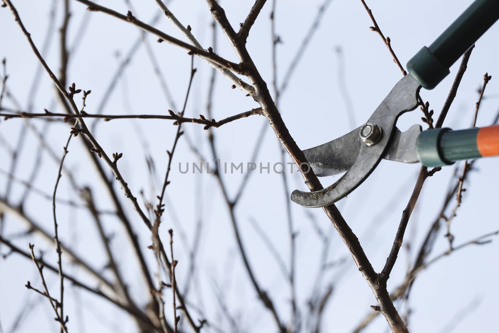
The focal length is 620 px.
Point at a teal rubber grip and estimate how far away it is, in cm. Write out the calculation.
Location: (446, 146)
Edge pixels: (415, 150), (476, 143)
Apparent span = sqrt((476 - 415)^2 + (150 - 143)^2) = 61 px
Actual span ≈ 4.7 cm
Distance from the camera = focal length * actual span / apparent span = 620 * 4.7 / 61 = 47.8 cm
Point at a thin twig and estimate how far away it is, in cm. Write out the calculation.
Location: (419, 182)
Edge pixels: (384, 281), (471, 48)
Apparent span = sqrt((471 - 384)^2 + (281 - 48)^2) = 249 px
Actual span ≈ 21.5 cm
Distance from the camera = focal length * actual span / apparent span = 620 * 21.5 / 249 = 53.5 cm
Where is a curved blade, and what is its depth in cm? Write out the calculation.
Location: (366, 153)
Edge pixels: (319, 207), (418, 83)
Apparent span = sqrt((418 - 319)^2 + (207 - 83)^2) = 159 px
Actual span ≈ 13.6 cm
Distance from the camera = focal length * actual span / apparent span = 620 * 13.6 / 159 = 53.0 cm
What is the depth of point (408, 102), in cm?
53.4
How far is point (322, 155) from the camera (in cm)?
57.4
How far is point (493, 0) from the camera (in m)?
0.493
